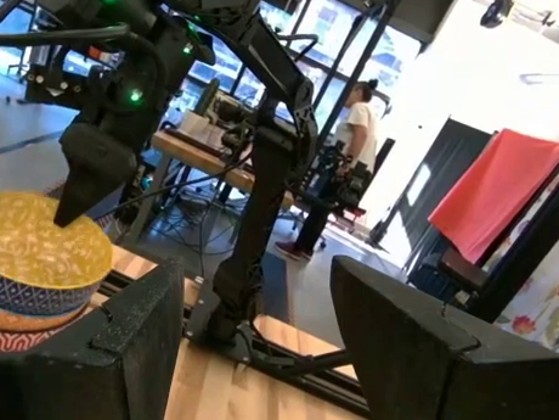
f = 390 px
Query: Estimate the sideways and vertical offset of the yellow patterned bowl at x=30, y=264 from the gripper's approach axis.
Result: left 7.1 inches, down 4.3 inches
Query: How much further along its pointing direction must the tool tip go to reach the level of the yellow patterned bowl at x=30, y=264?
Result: about 8.2 inches
